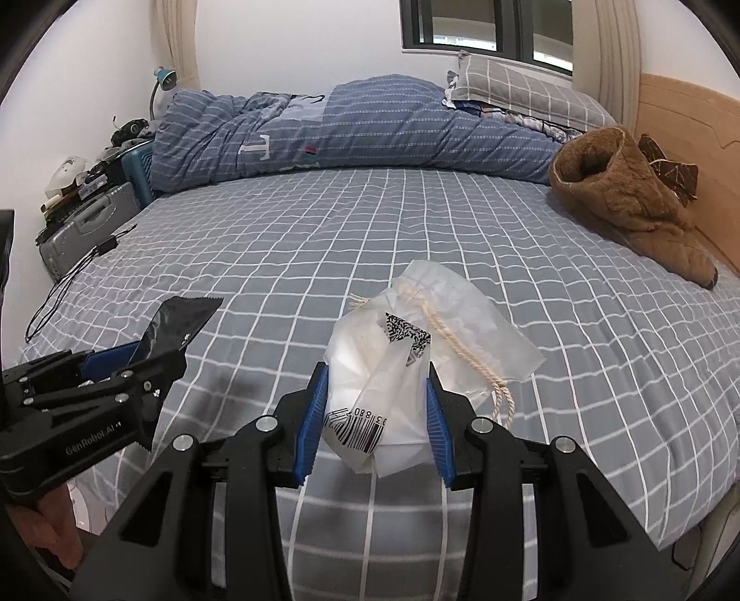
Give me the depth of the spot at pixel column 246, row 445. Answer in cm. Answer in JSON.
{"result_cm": 6.4}

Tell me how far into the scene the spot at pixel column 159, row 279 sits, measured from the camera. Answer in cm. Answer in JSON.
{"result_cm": 39.0}

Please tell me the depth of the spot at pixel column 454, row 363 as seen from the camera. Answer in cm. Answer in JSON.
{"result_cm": 12.2}

